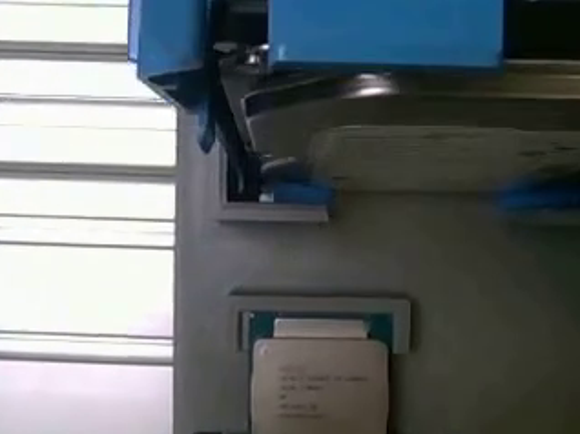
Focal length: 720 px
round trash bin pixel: no round trash bin in view
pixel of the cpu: <321, 402>
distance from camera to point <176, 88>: 9.0 cm
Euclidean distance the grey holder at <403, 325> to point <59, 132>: 13.0 cm
